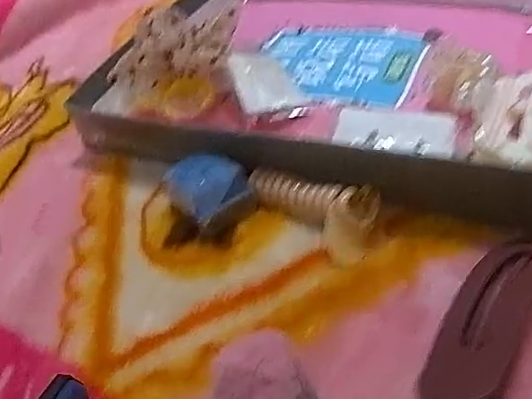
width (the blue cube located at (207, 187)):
37 millimeters
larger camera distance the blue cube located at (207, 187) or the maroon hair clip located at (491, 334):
The blue cube
